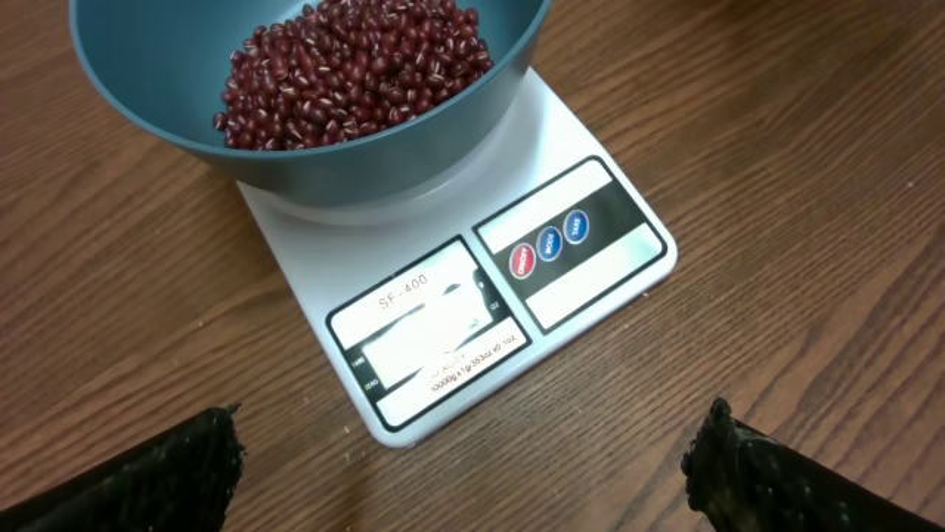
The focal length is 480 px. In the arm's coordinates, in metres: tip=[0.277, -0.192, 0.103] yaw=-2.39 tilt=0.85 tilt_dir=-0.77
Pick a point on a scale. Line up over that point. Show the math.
Scale: at (451, 278)
Where the gripper would land: (486, 453)
Gap right in the picture ≈ -0.014 m
Gap up in the picture ≈ 0.070 m
Picture right, in the arm's axes = (cos(yaw), sin(yaw)) = (cos(-2.39), sin(-2.39)) = (-0.731, -0.683)
Picture up, in the arm's axes = (-sin(yaw), cos(yaw)) = (0.683, -0.731)
Move = gap right × picture right + gap up × picture up = -0.014 × (-0.731, -0.683) + 0.070 × (0.683, -0.731) = (0.058, -0.042) m
Goal = tip + move = (0.277, -0.192) + (0.058, -0.042) = (0.335, -0.234) m
Distance to move = √(0.058² + (-0.042)²) = 0.072 m
Lined up already (within 0.02 m)? 0.072 ≥ 0.02, so no
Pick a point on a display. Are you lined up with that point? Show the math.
Display: at (424, 331)
Where the gripper would land: (486, 453)
Gap right in the picture ≈ -0.025 m
Gap up in the picture ≈ 0.047 m
Picture right, in the arm's axes = (cos(yaw), sin(yaw)) = (cos(-2.39), sin(-2.39)) = (-0.731, -0.683)
Picture up, in the arm's axes = (-sin(yaw), cos(yaw)) = (0.683, -0.731)
Move = gap right × picture right + gap up × picture up = -0.025 × (-0.731, -0.683) + 0.047 × (0.683, -0.731) = (0.050, -0.017) m
Goal = tip + move = (0.277, -0.192) + (0.050, -0.017) = (0.327, -0.209) m
Distance to move = √(0.050² + (-0.017)²) = 0.053 m
Lined up (within 0.02 m)? 0.053 ≥ 0.02, so no
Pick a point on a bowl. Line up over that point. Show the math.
Bowl: at (155, 46)
Where the gripper would land: (486, 453)
Gap right in the picture ≈ -0.127 m
Gap up in the picture ≈ 0.146 m
Picture right, in the arm's axes = (cos(yaw), sin(yaw)) = (cos(-2.39), sin(-2.39)) = (-0.731, -0.683)
Picture up, in the arm's axes = (-sin(yaw), cos(yaw)) = (0.683, -0.731)
Move = gap right × picture right + gap up × picture up = -0.127 × (-0.731, -0.683) + 0.146 × (0.683, -0.731) = (0.193, -0.020) m
Goal = tip + move = (0.277, -0.192) + (0.193, -0.020) = (0.470, -0.212) m
Distance to move = √(0.193² + (-0.020)²) = 0.194 m
Lined up already (within 0.02 m)? 0.194 ≥ 0.02, so no
